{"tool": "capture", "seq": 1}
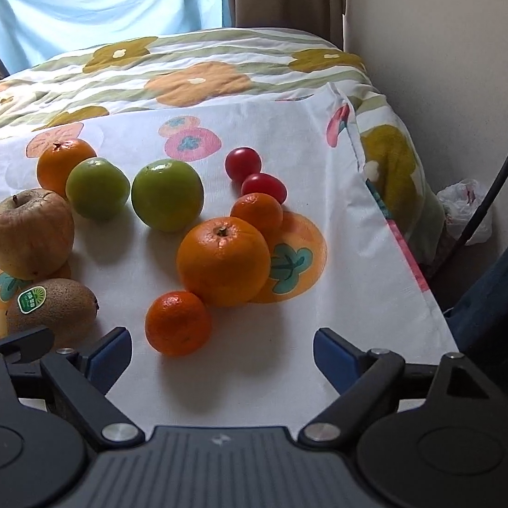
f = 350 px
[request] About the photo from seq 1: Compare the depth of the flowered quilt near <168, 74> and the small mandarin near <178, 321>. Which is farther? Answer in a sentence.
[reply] Depth comparison of the flowered quilt near <168, 74> and the small mandarin near <178, 321>: the farther is the flowered quilt.
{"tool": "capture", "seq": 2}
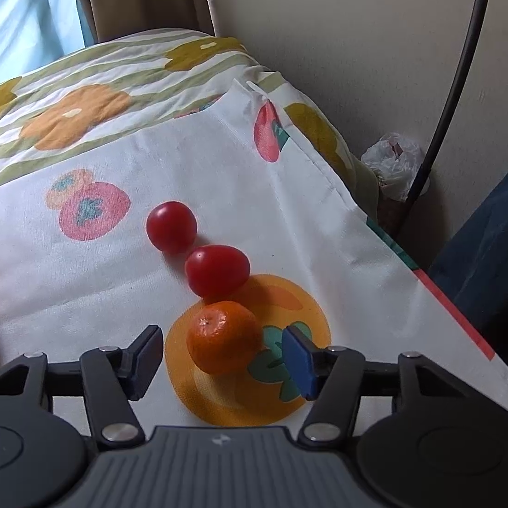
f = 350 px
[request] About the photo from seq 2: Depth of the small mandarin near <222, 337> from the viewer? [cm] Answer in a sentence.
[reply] From where the picture was taken, the small mandarin near <222, 337> is about 14.4 cm away.
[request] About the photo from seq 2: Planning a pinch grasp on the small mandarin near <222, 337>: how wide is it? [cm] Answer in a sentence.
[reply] The span of the small mandarin near <222, 337> from edge to edge is 3.3 cm.
